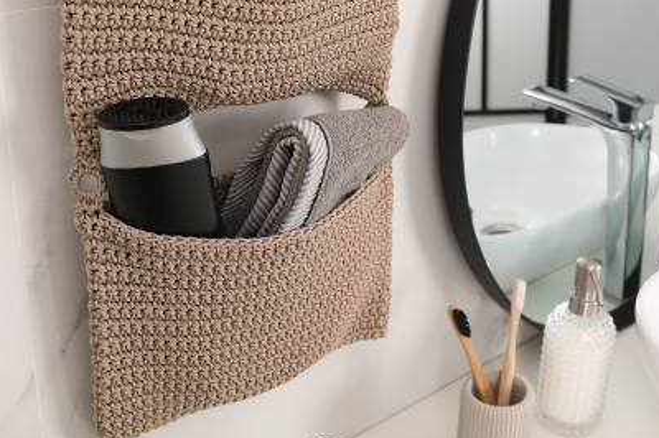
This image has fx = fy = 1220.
How far does the surface at <158, 335> sit from the rolled gray towel at <310, 168>? 7.0 in.
Out of the rolled gray towel at <310, 168> and the glass soap dispenser at <577, 356>, which is closer in? The rolled gray towel.
How far away from the viewer does the black cylindrical container at <157, 168> sit? 33.5 in.
Depth of the bamboo toothbrush at <513, 343> from the viewer? 44.4 in.
Which sits closer to the camera, the ceramic toothbrush holder at <495, 437> or the surface at <158, 335>, in this frame? The surface at <158, 335>.
